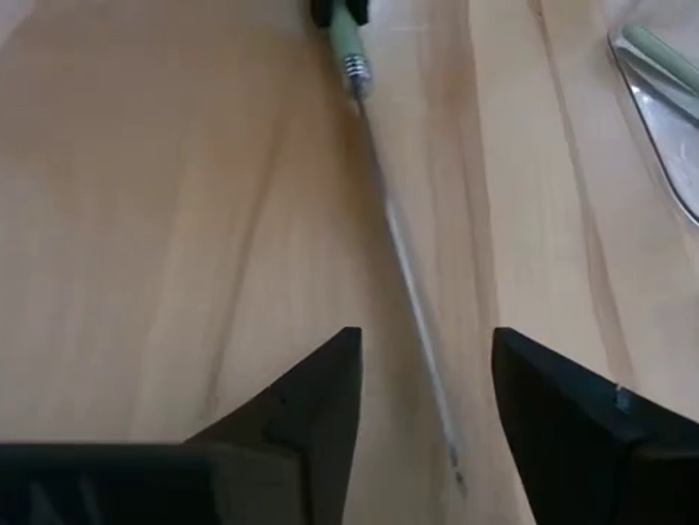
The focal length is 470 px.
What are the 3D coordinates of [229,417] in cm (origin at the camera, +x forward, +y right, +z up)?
(6.6, -1.6, -2.1)

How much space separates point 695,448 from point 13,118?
6.49 inches

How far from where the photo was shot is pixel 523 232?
145 mm

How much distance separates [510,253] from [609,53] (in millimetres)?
144

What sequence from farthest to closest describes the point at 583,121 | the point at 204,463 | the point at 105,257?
the point at 583,121
the point at 105,257
the point at 204,463

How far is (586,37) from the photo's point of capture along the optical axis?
216 mm

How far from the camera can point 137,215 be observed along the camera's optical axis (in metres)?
0.127

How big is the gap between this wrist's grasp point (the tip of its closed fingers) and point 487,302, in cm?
3.0

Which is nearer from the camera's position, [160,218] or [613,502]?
[613,502]

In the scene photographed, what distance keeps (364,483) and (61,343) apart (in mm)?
74

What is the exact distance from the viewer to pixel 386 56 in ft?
0.553

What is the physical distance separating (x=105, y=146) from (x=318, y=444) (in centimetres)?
10.9

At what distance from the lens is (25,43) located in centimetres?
14.4

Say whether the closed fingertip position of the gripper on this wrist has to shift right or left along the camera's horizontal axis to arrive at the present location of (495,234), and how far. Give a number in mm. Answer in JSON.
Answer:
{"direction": "right", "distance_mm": 27}

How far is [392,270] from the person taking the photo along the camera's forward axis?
5.12 inches

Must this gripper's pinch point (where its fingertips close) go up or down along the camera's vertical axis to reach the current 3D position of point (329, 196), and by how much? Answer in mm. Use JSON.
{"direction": "up", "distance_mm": 38}

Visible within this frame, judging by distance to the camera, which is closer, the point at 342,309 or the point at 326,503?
the point at 326,503

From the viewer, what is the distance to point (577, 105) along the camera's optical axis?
186 mm

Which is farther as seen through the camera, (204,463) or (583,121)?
(583,121)

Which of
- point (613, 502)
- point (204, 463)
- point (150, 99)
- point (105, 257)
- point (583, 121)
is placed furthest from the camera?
point (583, 121)

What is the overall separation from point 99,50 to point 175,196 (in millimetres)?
58

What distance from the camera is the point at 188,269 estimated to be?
0.122m

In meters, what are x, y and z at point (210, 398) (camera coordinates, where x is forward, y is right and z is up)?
(0.108, -0.031, -0.031)

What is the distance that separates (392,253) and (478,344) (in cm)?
3.4

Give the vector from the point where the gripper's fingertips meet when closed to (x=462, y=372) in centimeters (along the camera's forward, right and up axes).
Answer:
(1.0, 1.1, -0.9)

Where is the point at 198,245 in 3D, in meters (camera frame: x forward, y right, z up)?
(0.125, -0.039, 0.004)

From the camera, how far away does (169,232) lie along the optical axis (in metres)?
0.126
